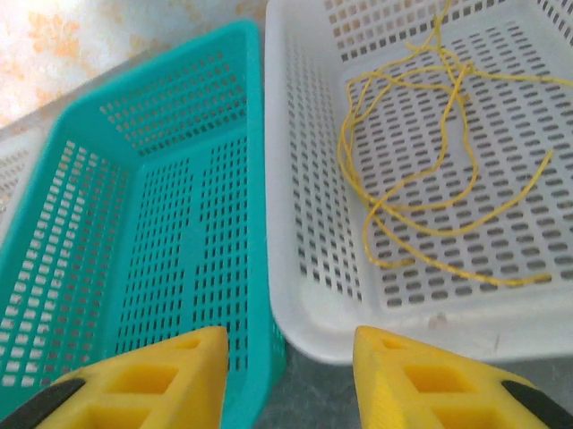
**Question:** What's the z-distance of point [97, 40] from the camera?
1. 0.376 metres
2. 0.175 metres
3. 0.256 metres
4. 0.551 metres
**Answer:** 1

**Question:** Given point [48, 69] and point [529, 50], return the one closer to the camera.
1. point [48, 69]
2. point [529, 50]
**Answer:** 2

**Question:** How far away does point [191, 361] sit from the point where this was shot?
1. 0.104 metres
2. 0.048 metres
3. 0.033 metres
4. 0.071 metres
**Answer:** 4

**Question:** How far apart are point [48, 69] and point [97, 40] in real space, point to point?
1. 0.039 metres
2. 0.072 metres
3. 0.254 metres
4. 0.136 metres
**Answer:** 2

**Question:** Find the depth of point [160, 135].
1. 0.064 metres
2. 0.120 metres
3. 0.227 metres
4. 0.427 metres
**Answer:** 4

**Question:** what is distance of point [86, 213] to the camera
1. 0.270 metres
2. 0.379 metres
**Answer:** 2

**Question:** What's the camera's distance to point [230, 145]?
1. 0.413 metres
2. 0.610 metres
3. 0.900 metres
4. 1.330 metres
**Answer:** 1

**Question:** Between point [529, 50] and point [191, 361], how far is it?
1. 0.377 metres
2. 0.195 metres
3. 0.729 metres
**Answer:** 1

